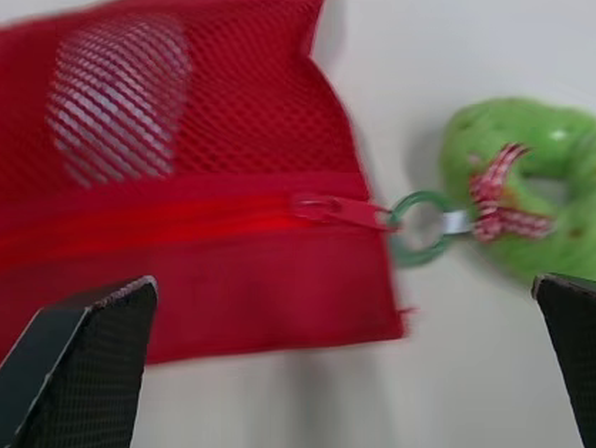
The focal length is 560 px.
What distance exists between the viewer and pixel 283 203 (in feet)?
0.577

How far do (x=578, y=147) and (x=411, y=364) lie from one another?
0.315ft

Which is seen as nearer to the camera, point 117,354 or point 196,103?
point 117,354

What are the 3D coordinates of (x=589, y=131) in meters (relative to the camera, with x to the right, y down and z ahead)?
(0.100, -0.031, 0.192)

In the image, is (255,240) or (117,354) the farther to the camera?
(255,240)

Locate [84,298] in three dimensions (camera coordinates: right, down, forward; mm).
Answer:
(-32, 11, 81)

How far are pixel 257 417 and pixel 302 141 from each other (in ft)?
0.307

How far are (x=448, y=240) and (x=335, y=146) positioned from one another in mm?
51

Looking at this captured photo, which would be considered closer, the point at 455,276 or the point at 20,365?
the point at 20,365

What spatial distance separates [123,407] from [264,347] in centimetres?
8.4

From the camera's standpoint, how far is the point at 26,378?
60 millimetres

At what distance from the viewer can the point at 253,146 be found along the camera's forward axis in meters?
0.190

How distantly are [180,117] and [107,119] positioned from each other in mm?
26

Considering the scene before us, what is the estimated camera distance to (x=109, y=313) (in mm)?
76

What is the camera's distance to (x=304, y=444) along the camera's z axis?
0.147 m

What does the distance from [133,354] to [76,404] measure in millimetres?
21

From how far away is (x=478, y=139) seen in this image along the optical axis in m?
0.191

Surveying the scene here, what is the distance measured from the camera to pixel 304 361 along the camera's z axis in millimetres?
159

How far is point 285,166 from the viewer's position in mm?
185

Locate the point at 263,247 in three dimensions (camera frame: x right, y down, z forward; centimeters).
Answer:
(-1.1, 0.7, 16.9)

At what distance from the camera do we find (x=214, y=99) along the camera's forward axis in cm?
20.5
